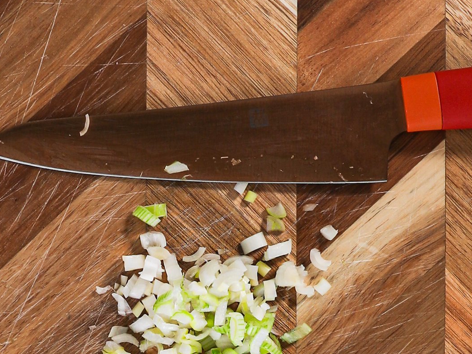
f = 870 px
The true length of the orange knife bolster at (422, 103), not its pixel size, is 1.0 in.
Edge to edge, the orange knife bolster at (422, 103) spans 0.7 in.
